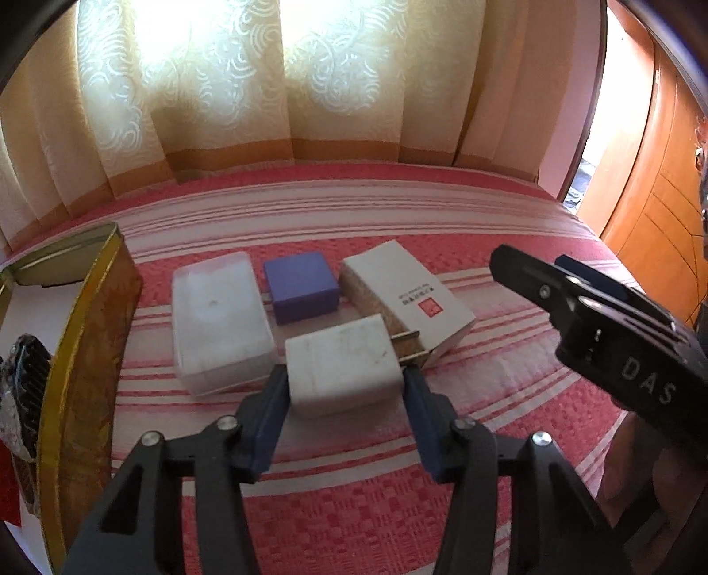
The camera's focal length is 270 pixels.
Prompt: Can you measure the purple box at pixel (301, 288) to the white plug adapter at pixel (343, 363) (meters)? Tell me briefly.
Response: Roughly 0.056 m in a straight line.

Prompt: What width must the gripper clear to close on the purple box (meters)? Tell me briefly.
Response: I'd put it at 0.038 m.

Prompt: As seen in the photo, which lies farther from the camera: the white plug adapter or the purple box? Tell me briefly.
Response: The purple box, I'd say.

